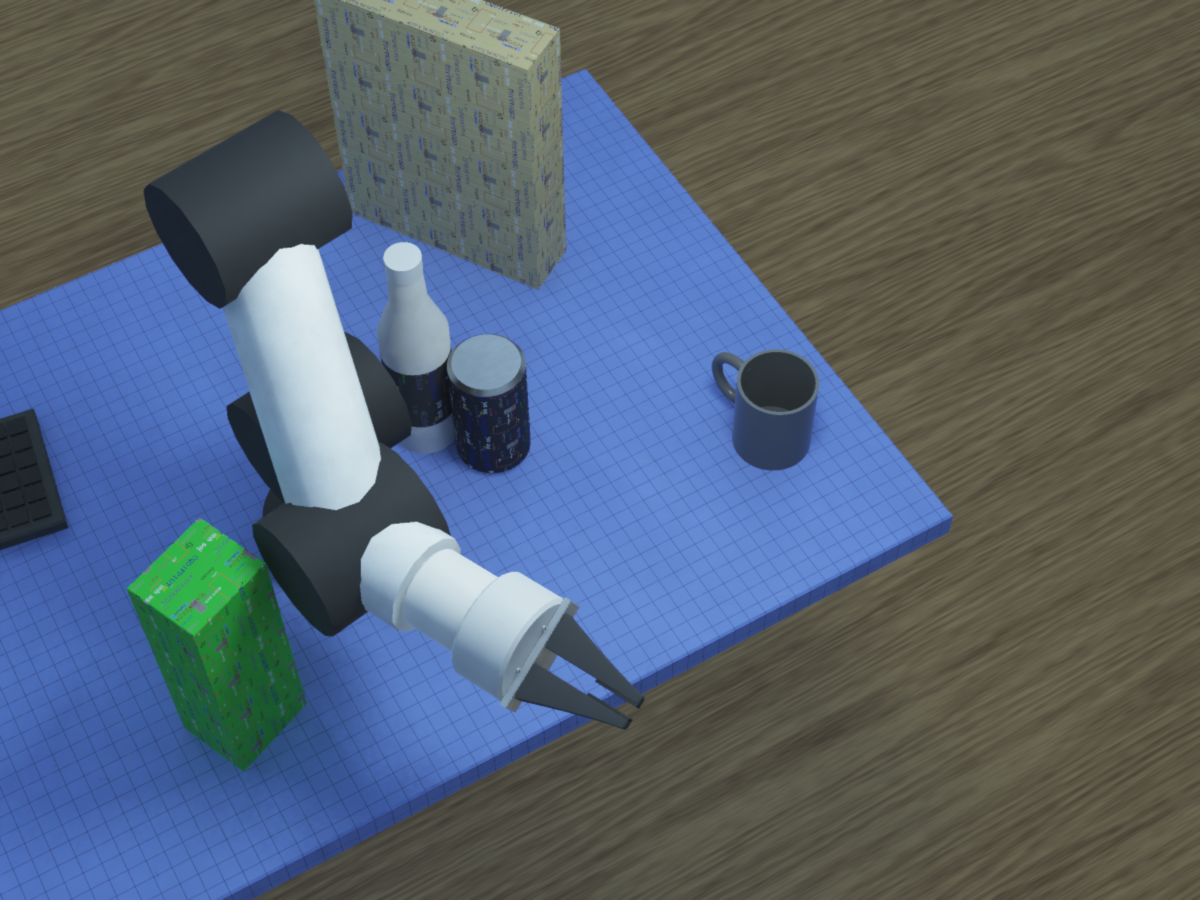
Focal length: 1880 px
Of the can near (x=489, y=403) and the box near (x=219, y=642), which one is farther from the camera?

the can

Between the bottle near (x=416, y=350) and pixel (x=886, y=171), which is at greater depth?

pixel (x=886, y=171)

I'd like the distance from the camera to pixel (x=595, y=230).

roughly 5.9 ft

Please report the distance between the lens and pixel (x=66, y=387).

roughly 5.6 ft

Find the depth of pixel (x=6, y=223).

roughly 9.7 ft

